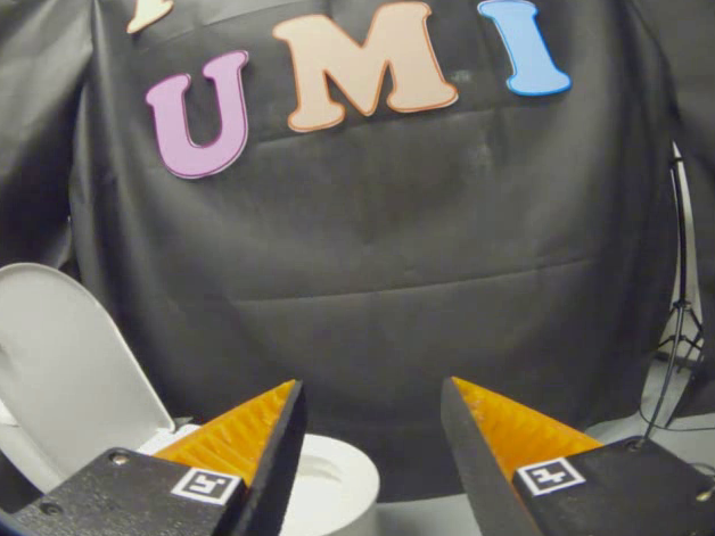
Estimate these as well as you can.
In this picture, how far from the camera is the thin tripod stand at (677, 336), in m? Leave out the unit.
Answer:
0.657
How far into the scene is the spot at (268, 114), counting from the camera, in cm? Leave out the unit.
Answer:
69.2
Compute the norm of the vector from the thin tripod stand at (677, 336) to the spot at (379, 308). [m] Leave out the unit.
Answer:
0.791
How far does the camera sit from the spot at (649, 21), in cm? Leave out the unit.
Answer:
51.8
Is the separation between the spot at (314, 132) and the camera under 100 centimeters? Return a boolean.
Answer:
true
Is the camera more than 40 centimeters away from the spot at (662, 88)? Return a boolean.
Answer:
true
